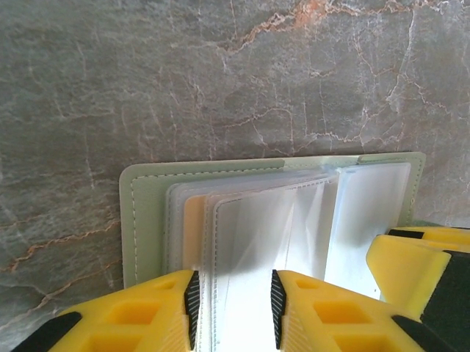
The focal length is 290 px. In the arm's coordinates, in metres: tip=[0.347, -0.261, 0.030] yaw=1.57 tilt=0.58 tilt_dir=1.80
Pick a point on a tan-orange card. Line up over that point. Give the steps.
Tan-orange card: pixel (192, 230)
Going straight down, the gripper lands at: (219, 266)
Error right in the picture: about -0.009 m
Error up in the picture: about 0.017 m
Picture right, in the arm's axes = (cos(yaw), sin(yaw)) = (cos(1.57), sin(1.57)) = (0.001, 1.000)
Picture up, in the arm's axes = (-sin(yaw), cos(yaw)) = (-1.000, 0.001)
Move = error right * picture right + error up * picture up = -0.009 * (0.001, 1.000) + 0.017 * (-1.000, 0.001) = (-0.017, -0.009) m
Target = tip + move = (0.347, -0.261) + (-0.017, -0.009) = (0.330, -0.270) m
Length of the move = sqrt((-0.017)^2 + (-0.009)^2) = 0.019 m
Lined up before the move (within 0.02 m)? 0.019 < 0.02, so yes
